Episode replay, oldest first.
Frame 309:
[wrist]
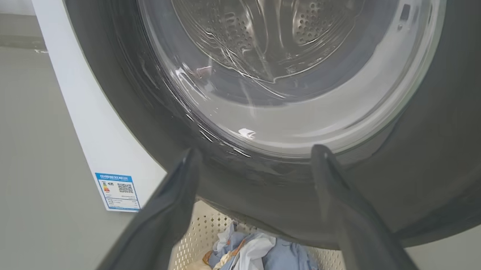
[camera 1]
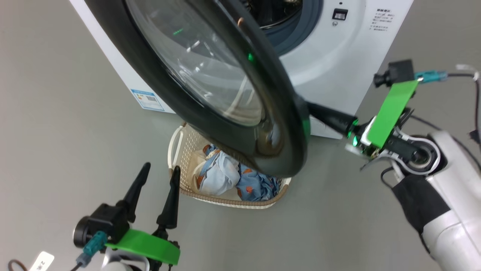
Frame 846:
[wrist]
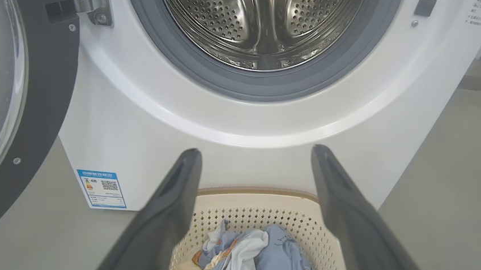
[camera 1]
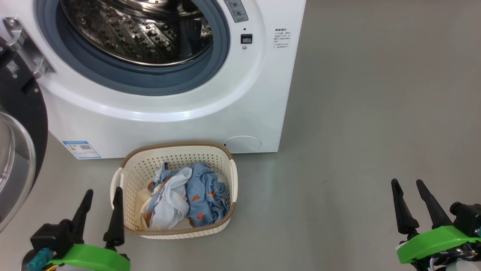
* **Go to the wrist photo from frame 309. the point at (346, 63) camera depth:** 38.3cm
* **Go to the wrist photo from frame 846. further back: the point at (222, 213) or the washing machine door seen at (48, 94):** the point at (222, 213)
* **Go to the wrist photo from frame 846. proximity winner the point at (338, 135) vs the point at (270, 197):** the point at (338, 135)
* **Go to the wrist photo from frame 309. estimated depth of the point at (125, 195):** 56.1cm
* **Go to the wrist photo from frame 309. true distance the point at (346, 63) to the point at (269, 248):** 31.7cm
